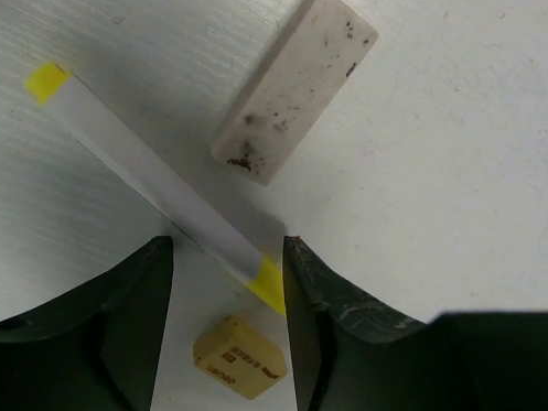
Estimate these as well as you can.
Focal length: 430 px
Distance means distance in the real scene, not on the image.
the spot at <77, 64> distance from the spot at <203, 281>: 9 cm
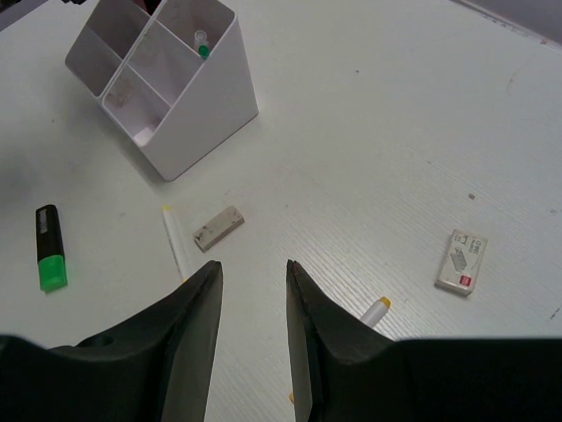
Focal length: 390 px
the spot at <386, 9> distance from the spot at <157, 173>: 37 cm
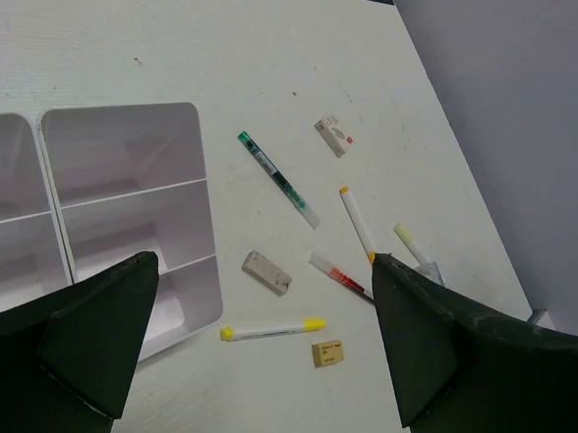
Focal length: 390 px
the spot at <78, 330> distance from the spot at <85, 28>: 37 cm
